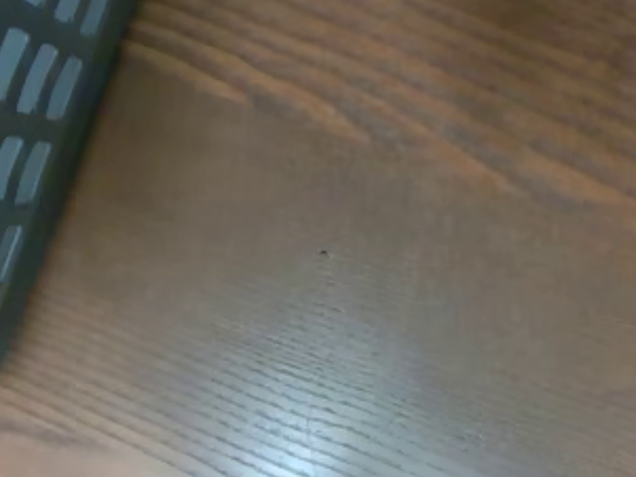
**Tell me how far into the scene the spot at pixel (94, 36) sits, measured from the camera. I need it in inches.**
11.9 inches

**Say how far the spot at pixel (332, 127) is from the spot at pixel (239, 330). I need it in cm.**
10.6 centimeters

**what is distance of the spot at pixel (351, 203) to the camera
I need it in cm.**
32.7 centimeters

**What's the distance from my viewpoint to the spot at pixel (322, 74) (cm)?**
32.9 centimeters

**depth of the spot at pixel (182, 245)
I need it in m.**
0.342 meters

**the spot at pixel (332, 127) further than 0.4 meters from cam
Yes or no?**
No

